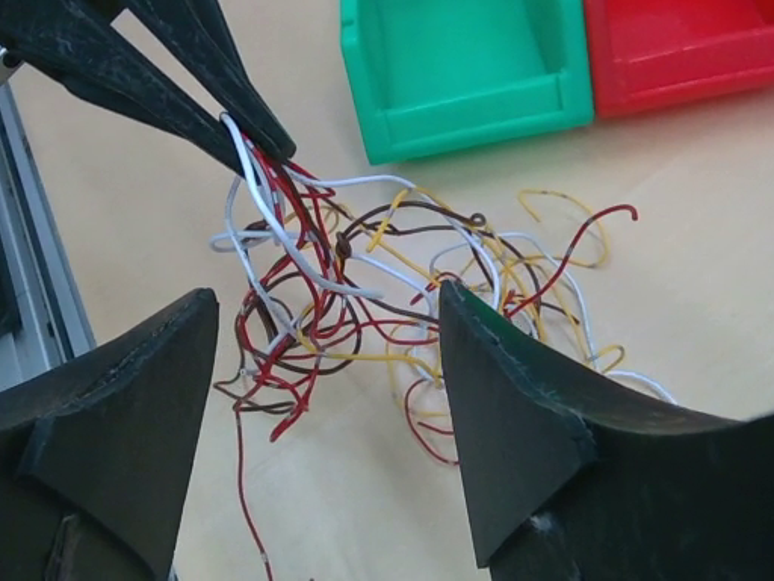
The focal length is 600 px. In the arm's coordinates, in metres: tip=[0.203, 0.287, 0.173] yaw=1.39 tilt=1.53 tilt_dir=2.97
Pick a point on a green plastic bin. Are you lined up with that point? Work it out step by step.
Green plastic bin: at (463, 37)
Going straight down, the gripper lands at: (432, 463)
Offset right in the image ~ 0.050 m
Offset up in the image ~ 0.263 m
Image right, in the arm's axes = (cos(yaw), sin(yaw)) = (cos(1.39), sin(1.39)) = (0.180, 0.984)
Image up, in the arm's axes = (-sin(yaw), cos(yaw)) = (-0.984, 0.180)
Move = offset right * image right + offset up * image up = 0.050 * (0.180, 0.984) + 0.263 * (-0.984, 0.180) = (-0.250, 0.097) m
New position = tip + move = (0.203, 0.287) + (-0.250, 0.097) = (-0.047, 0.384) m
Length of the move = sqrt((-0.250)**2 + 0.097**2) = 0.268 m
Lined up (within 0.02 m)? 0.268 >= 0.02, so no
